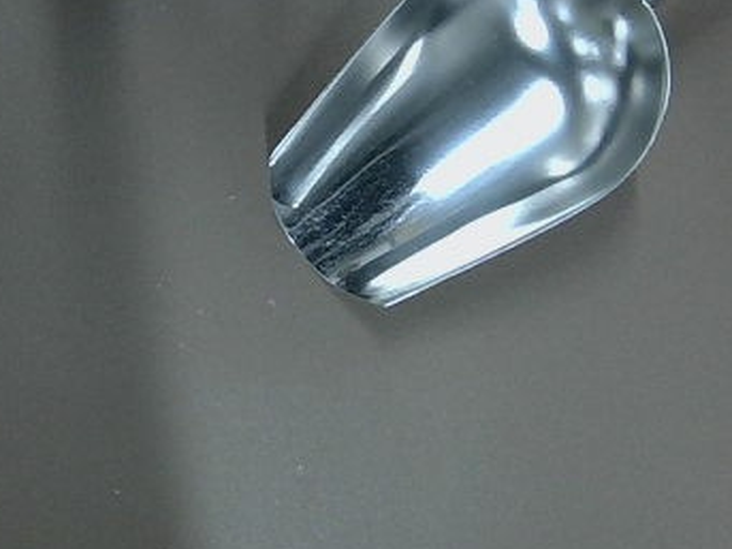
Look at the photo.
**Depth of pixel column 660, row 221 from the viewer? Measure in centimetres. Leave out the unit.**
38.1

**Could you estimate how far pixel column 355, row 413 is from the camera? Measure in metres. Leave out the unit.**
0.377

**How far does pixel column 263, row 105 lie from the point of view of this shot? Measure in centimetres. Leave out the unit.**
36.7

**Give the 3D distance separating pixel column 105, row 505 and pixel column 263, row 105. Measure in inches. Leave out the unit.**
6.4

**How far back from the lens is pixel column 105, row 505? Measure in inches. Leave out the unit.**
14.7

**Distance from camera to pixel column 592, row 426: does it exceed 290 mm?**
yes

